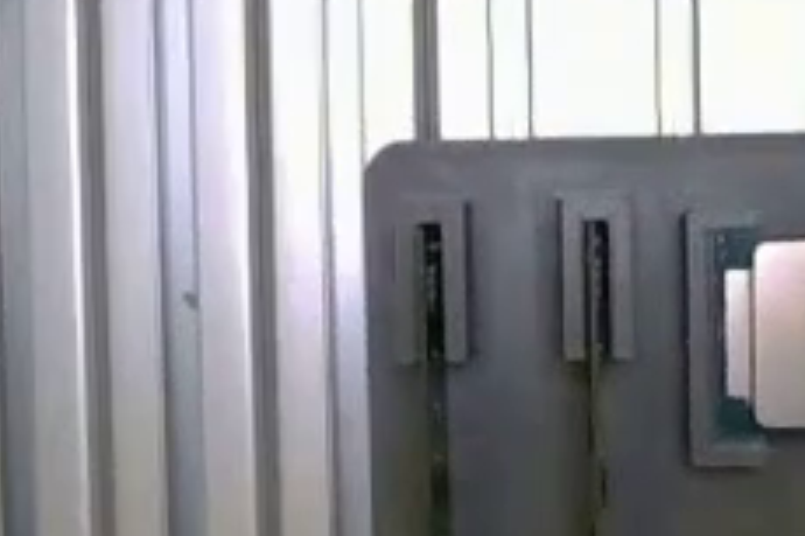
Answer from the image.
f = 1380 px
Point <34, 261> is 0.0 cm above the table.
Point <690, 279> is 1.9 cm above the table.
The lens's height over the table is 32.8 cm.
